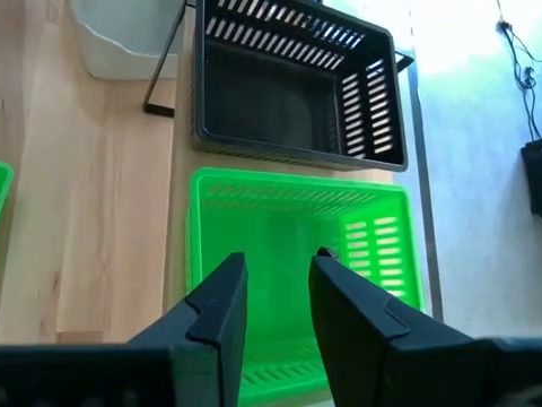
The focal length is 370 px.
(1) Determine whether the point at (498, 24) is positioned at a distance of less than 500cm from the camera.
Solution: yes
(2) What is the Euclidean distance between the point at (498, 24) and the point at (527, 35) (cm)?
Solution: Straight line: 35.6cm.
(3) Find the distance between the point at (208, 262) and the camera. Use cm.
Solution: About 23.0cm.
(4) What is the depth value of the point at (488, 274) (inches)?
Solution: Somewhere near 82.6in.
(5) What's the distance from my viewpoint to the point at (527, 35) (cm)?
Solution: That's 286.9cm.
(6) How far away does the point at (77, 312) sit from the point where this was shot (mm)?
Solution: Roughly 314mm from the viewpoint.
